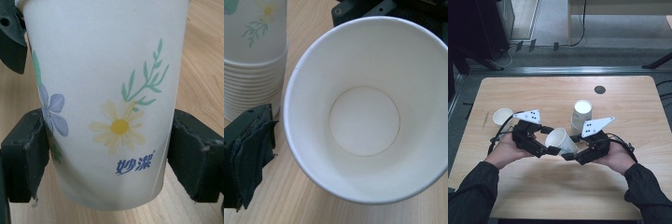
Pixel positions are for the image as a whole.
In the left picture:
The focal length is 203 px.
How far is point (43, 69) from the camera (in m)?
0.072
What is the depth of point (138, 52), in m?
0.062
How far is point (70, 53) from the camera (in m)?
0.063
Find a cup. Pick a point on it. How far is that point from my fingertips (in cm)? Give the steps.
Where the fingertips would meet: pixel (105, 127), depth: about 11.2 cm
Cup: pixel (106, 93), depth: about 6.6 cm
Ahead = object depth - fingertip depth = 6.6 - 11.2 = -4.6 cm
Right of the fingertips: about -0.3 cm
Down from the fingertips: about -1.4 cm
Distance = sqrt(ahead^2 + right^2 + down^2) = sqrt((-4.6)^2 + (-0.3)^2 + (-1.4)^2) = 4.8 cm
